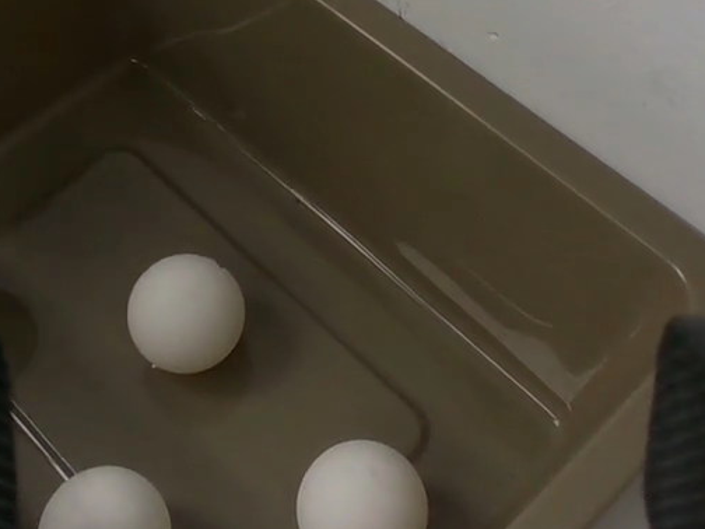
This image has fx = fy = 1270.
Width of the plain ball @ (183, 312) please.
Answer: 3.9 cm
